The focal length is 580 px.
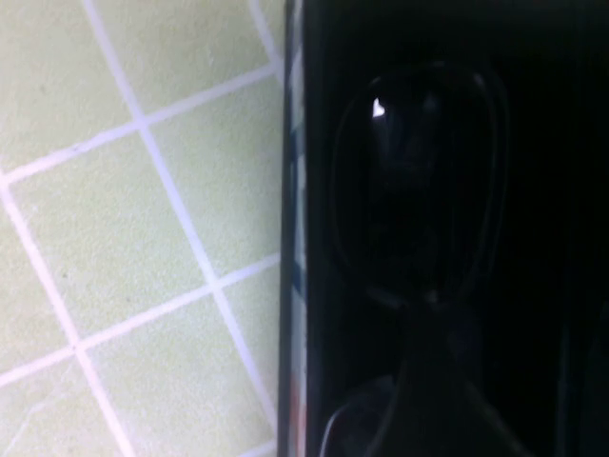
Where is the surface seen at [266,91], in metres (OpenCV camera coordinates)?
(-0.010, -0.041, 0.160)

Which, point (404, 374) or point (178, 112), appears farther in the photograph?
point (178, 112)

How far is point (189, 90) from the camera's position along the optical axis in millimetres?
158

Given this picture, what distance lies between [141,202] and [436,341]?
96 millimetres

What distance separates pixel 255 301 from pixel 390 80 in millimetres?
70

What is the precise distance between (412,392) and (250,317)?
0.305 ft

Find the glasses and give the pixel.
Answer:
[428,372]

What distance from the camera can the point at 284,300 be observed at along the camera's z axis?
0.539 ft

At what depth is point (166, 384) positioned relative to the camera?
16.3 cm

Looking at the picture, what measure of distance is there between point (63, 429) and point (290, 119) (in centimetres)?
10.7

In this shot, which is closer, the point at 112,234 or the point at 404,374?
the point at 404,374

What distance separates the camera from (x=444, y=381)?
0.080 meters

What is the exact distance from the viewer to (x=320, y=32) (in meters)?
0.149

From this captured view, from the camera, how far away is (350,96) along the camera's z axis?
0.484ft

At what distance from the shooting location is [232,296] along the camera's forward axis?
0.163m

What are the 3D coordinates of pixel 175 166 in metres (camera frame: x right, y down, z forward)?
(-0.035, -0.021, 0.159)

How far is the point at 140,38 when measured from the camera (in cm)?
15.6
